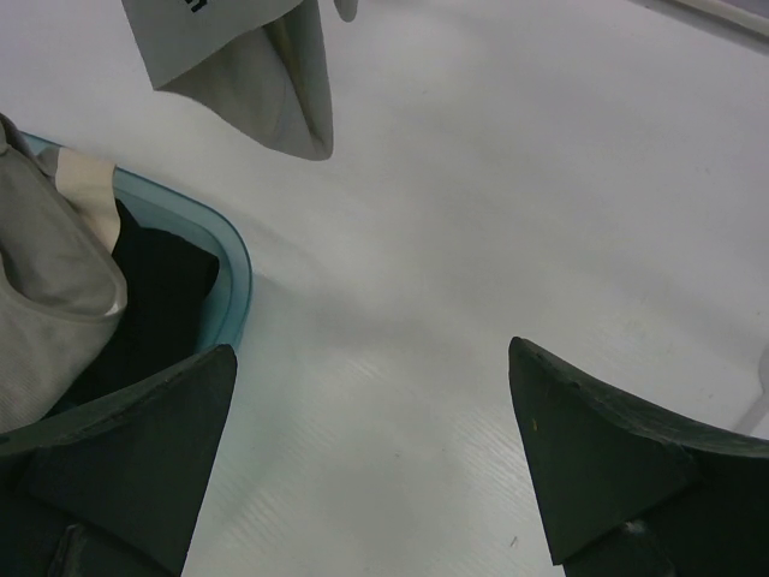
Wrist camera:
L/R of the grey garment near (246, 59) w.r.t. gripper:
left
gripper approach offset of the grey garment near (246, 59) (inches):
4
